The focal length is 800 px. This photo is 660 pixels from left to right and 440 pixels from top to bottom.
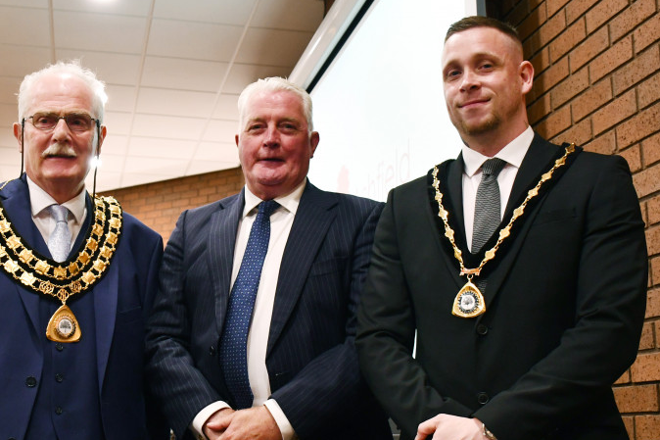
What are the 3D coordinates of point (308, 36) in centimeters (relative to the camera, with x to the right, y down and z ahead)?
(-15, -130, 573)

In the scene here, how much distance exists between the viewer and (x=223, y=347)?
1865mm

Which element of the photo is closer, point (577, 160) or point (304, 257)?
point (577, 160)

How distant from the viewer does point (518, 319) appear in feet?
4.79

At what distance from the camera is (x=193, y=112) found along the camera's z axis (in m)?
6.93

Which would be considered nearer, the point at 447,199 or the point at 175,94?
the point at 447,199

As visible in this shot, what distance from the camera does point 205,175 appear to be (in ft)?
28.4

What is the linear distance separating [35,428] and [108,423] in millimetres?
161

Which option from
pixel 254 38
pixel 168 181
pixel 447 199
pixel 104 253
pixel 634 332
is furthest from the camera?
pixel 168 181

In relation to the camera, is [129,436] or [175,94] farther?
[175,94]

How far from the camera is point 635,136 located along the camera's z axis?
7.55 feet

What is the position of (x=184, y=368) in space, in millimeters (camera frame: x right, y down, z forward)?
(-339, 347, 1831)

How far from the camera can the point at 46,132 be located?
2.00 meters

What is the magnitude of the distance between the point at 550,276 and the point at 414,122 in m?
1.80

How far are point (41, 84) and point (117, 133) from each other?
18.5 feet

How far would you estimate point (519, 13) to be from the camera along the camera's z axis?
3.06m

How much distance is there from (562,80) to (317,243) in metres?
1.23

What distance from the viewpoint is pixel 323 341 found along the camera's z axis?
1.85m

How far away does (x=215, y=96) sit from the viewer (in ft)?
21.7

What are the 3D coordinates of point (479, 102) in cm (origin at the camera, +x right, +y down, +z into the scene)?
(31, -24, 167)

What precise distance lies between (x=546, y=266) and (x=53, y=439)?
1.12 meters

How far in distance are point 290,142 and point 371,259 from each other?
460 mm

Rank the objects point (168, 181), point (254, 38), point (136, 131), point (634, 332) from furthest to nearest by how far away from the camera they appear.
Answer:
point (168, 181) → point (136, 131) → point (254, 38) → point (634, 332)
